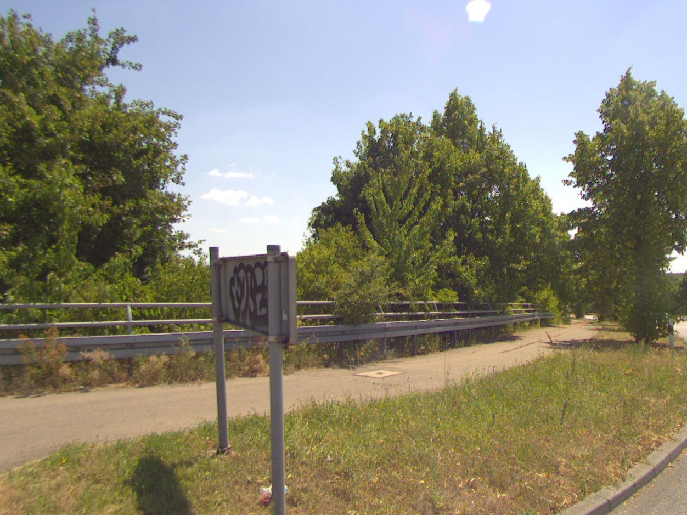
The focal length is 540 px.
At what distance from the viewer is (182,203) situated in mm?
11370

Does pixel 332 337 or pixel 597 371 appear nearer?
pixel 597 371

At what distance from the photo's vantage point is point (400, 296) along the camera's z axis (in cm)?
1297

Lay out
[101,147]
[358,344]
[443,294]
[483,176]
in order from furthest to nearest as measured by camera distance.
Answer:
[483,176] > [443,294] > [101,147] > [358,344]

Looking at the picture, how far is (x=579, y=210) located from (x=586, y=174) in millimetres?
1140

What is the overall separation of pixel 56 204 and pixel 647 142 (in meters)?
15.4

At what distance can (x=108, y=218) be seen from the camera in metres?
9.95

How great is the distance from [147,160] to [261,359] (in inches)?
205

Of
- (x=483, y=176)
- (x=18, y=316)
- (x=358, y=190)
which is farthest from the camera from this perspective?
(x=483, y=176)

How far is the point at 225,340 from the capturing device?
8557 millimetres

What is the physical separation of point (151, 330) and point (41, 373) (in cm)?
152

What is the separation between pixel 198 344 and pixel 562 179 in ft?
44.3

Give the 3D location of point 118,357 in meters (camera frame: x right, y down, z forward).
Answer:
(-3.17, 1.37, 7.82)

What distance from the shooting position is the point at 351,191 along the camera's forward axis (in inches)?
659

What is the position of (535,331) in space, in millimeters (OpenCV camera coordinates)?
(7479, 2780, 20793)

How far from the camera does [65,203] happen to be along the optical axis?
856 centimetres

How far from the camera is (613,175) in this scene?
55.3ft

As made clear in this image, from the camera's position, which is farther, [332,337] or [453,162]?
[453,162]

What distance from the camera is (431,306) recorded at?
13.8 metres

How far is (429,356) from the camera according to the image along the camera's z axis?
11.5 metres

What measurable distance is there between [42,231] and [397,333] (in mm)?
6770

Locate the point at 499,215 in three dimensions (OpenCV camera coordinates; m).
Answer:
(5.89, -1.50, 20.35)

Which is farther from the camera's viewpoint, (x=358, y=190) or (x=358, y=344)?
(x=358, y=190)
